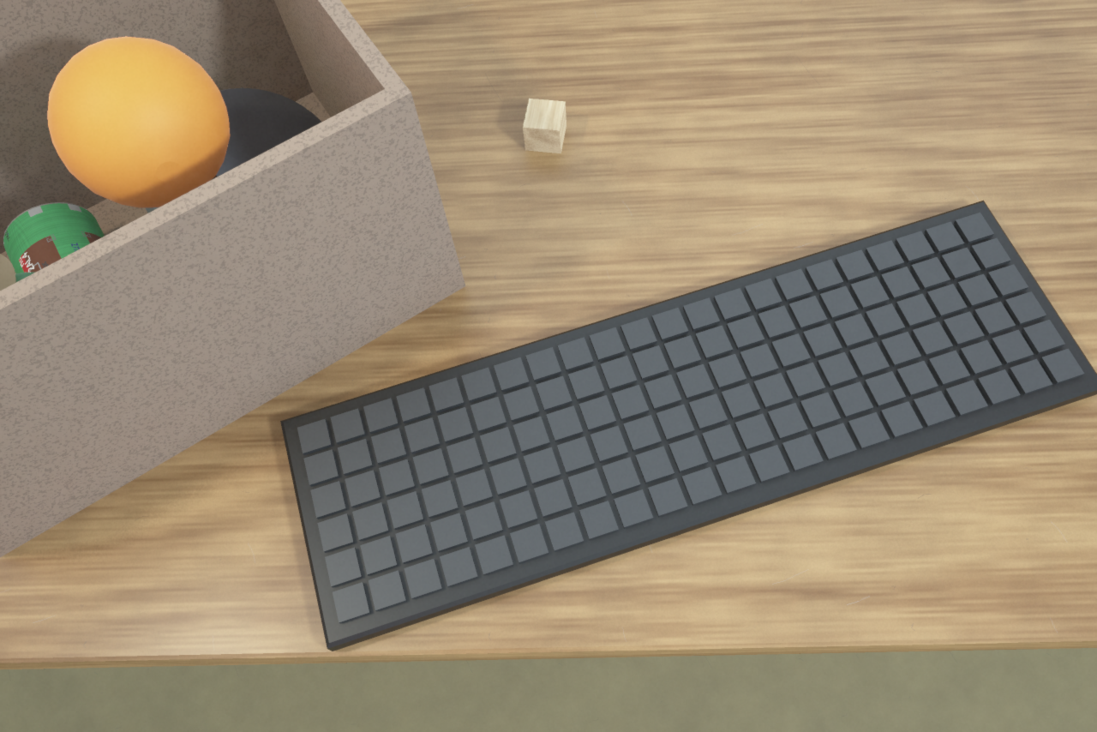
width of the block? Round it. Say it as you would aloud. three centimetres
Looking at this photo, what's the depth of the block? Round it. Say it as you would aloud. fifty-seven centimetres
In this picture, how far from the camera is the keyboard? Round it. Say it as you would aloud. forty-nine centimetres
